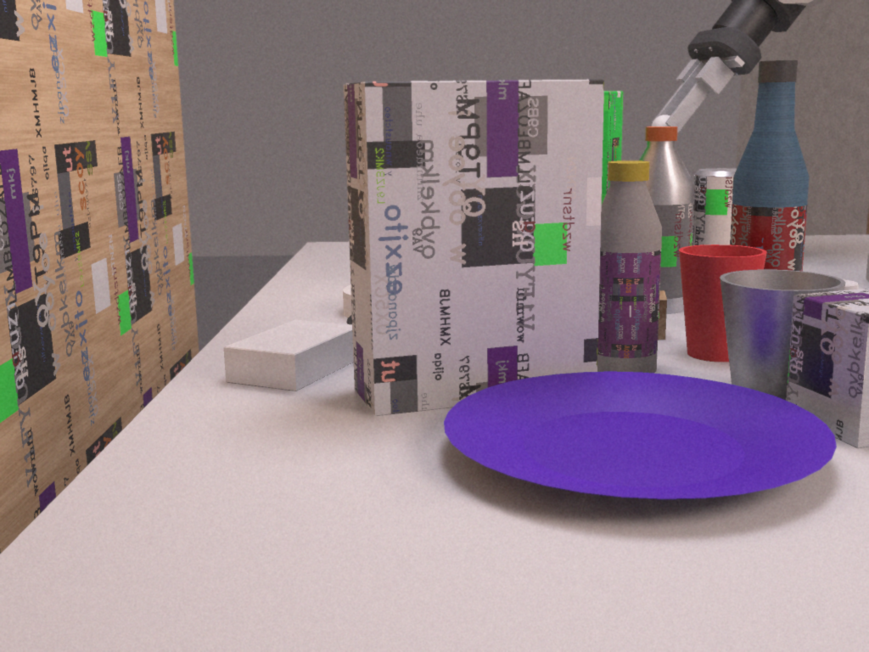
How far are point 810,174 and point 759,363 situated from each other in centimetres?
456.2

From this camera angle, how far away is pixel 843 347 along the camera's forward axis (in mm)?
572

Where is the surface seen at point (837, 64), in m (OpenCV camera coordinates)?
(1.902, -1.236, 4.559)

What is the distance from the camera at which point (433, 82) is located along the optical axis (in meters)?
0.60

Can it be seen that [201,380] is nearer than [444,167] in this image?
No

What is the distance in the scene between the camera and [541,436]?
58.6cm

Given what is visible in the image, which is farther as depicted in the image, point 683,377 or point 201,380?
point 201,380

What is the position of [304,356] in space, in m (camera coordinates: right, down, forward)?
(-0.095, 0.023, 0.705)

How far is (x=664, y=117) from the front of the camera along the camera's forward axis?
108.7cm

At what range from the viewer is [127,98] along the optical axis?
1184mm

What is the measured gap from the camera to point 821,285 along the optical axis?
680 millimetres

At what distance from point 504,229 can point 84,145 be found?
1.960 feet

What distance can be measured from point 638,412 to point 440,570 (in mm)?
244

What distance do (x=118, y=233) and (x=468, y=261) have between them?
2.124 ft

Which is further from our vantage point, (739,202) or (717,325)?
(739,202)

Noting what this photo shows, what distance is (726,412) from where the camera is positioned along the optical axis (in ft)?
2.00

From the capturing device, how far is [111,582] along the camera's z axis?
1.388 feet
